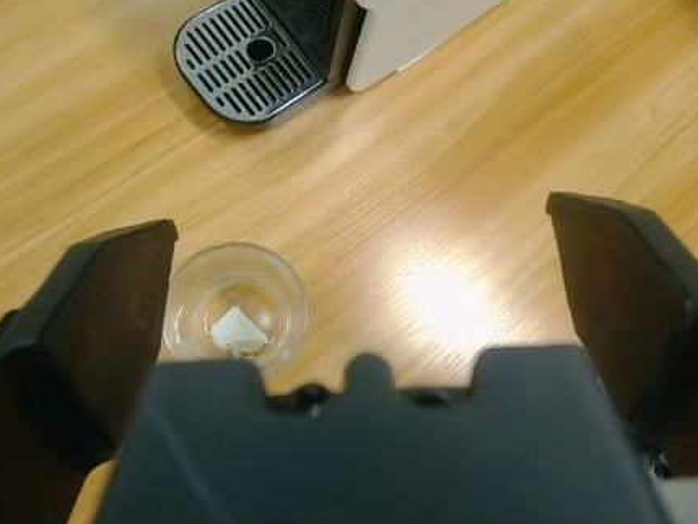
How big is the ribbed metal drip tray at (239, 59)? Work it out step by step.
Physical span ≈ 8.2 cm
Edges: (202, 13), (280, 111)
Apparent span = √((280 − 202)² + (111 − 13)²) = 125 px
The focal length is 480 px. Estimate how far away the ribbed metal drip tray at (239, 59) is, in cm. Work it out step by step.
Distance from the camera = focal length × physical span ÷ apparent span = 480 × 8.2 ÷ 125 = 31.5 cm
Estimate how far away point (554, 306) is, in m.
0.358
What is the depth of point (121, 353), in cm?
9.7
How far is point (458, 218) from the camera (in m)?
0.355
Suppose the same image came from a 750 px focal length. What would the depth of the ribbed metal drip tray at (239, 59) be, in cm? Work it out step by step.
Distance from the camera = focal length × physical span ÷ apparent span = 750 × 8.2 ÷ 125 = 49.2 cm
